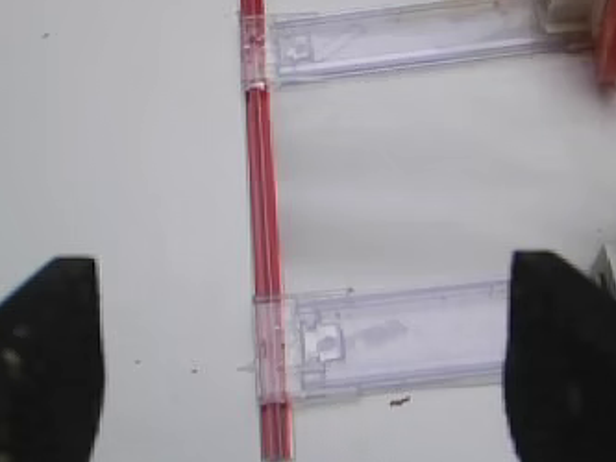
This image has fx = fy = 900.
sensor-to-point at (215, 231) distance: 0.366m
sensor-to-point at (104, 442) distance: 0.335m
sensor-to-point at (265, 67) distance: 0.398m
